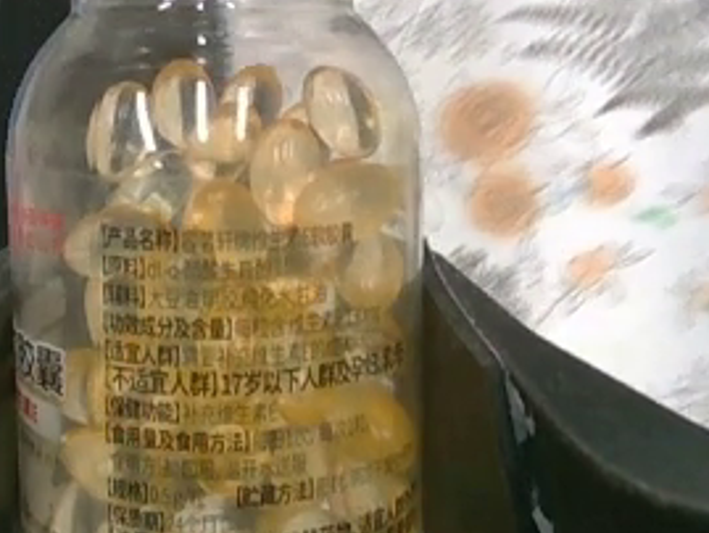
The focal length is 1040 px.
Which sits closer to the camera, the surface at (x=262, y=120) or the surface at (x=452, y=288), in this frame?
=> surface at (x=262, y=120)
Find the distance between the surface at (x=40, y=238) and the camera. [cm]
=> 11.2
Give me the range from the camera to the surface at (x=64, y=463). [cm]
=> 11.3
Estimate the camera's range to the surface at (x=657, y=418). [cm]
=> 9.2
need distance the surface at (x=657, y=418) to the surface at (x=262, y=120)
[cm]
=> 4.7
Guess how far the surface at (x=312, y=22) is from the lens. [cm]
=> 11.1
